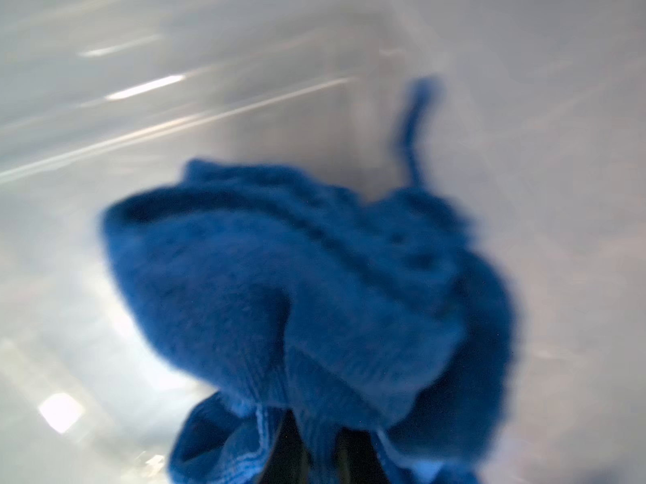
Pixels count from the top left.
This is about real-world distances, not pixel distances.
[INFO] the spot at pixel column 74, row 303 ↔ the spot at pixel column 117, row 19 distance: 9.1 cm
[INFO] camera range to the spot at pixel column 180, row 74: 7.3 cm
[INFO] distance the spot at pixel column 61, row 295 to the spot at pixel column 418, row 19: 14.6 cm
